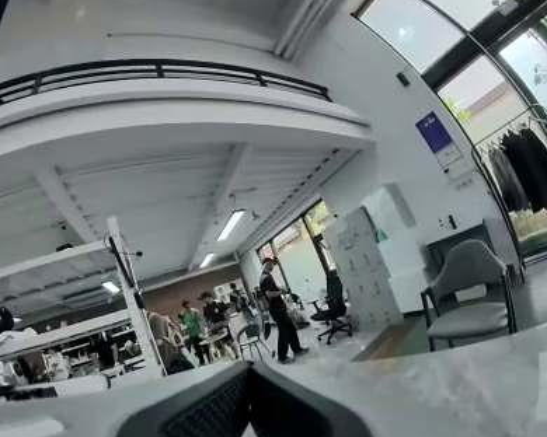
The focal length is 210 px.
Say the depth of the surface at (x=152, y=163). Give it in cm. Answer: Roughly 205.2 cm.
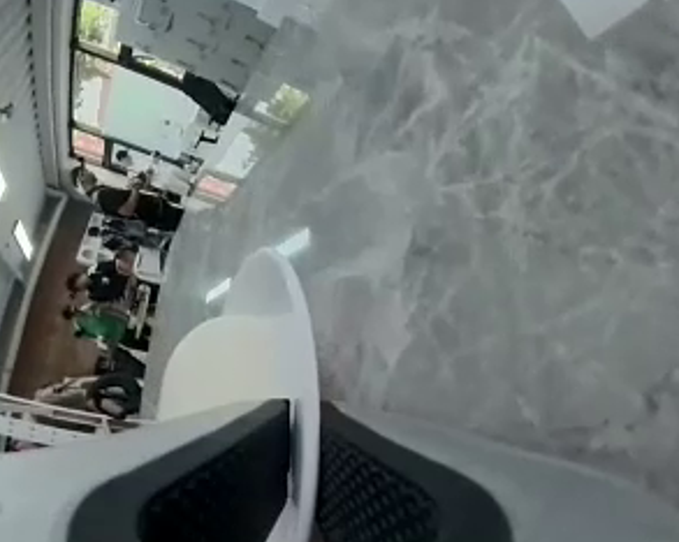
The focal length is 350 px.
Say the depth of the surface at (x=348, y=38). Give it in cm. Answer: Roughly 18.0 cm.
